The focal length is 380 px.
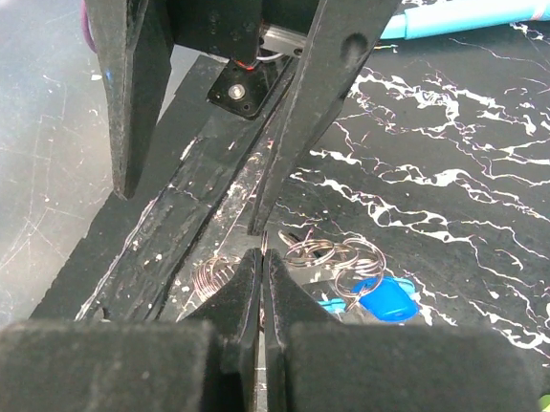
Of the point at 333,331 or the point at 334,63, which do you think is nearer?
the point at 333,331

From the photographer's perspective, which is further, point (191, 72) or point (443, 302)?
point (191, 72)

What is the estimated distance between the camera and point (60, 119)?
0.484 metres

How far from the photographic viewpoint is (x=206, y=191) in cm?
42.6

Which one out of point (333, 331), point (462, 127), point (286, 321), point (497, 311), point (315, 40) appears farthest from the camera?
point (462, 127)

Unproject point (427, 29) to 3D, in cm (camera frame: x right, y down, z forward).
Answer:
(17.1, -19.9, 42.3)

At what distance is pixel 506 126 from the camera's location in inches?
15.64

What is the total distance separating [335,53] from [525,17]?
0.421 m

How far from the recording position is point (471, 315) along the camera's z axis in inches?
13.68

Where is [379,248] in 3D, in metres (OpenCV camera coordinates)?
(0.104, 0.042, 0.378)

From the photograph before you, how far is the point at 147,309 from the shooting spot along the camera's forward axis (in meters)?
0.396

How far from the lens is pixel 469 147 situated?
39.6cm

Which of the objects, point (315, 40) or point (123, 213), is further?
point (123, 213)

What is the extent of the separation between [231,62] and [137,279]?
283 millimetres

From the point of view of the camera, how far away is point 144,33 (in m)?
0.125

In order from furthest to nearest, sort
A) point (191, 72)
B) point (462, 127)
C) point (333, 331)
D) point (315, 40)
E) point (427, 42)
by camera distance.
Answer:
point (191, 72) → point (427, 42) → point (462, 127) → point (315, 40) → point (333, 331)

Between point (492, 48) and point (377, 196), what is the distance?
0.221m

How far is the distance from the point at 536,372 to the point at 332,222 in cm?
22.1

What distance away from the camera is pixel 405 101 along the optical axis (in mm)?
422

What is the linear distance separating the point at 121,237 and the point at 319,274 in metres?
0.225

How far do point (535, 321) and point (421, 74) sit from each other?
279mm

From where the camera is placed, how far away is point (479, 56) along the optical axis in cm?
42.6

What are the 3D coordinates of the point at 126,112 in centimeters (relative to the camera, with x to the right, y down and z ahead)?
(-5.2, -3.3, 12.9)
